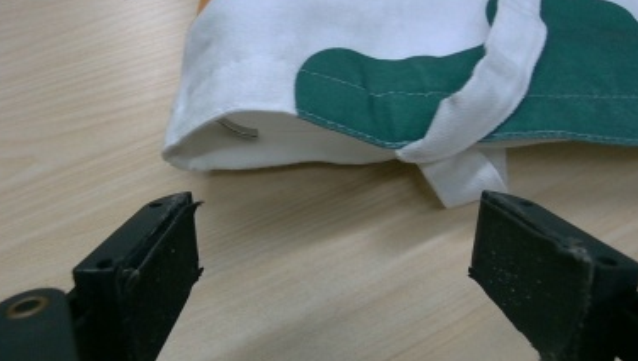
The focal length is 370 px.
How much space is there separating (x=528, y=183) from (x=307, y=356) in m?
0.131

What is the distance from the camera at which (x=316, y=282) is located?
14.5 cm

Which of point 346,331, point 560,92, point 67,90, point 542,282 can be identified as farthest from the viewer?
point 67,90

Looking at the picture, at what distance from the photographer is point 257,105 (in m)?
0.139

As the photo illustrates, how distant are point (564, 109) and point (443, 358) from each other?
0.382ft

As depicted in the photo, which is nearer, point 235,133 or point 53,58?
point 235,133

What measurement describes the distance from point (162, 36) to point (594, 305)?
274mm

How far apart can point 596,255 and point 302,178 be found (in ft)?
0.407

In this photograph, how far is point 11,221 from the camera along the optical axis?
0.159 m

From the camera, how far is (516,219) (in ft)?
0.277

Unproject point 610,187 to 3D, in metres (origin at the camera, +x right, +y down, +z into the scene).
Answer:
(0.141, 0.003, 0.182)

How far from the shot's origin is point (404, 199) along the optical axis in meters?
0.171

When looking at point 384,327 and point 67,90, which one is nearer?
point 384,327

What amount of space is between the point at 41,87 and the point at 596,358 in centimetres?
28.5

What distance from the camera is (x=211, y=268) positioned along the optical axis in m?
0.147

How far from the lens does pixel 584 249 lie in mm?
70

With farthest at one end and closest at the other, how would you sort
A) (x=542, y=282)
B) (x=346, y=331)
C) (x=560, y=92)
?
(x=560, y=92)
(x=346, y=331)
(x=542, y=282)

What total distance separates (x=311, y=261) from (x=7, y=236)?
0.435 ft

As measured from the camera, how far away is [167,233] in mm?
79

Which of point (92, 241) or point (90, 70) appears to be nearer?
point (92, 241)

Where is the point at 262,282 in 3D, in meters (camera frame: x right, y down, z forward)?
(-0.022, 0.040, 0.144)

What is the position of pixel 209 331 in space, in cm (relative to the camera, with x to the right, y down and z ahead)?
(-4.0, 5.5, 13.1)

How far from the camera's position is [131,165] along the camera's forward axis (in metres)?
0.181
